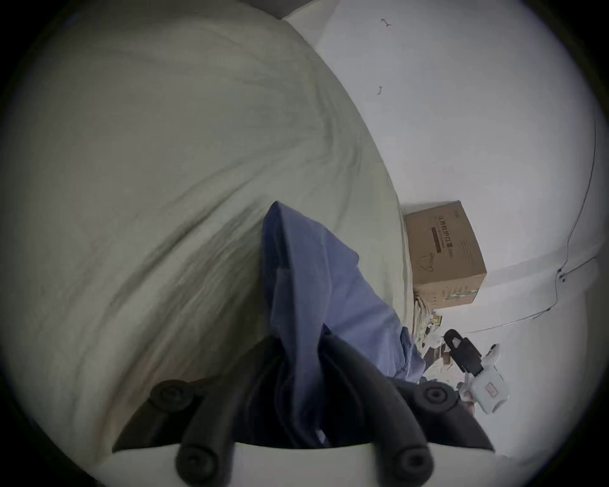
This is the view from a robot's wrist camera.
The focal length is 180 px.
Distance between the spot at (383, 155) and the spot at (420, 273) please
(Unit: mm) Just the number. 751
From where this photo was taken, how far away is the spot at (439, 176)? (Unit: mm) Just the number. 915
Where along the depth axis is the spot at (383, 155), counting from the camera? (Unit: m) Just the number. 0.932
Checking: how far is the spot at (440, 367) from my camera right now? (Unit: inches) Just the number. 65.9
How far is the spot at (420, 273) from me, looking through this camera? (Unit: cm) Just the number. 95.3
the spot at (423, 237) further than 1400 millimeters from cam No
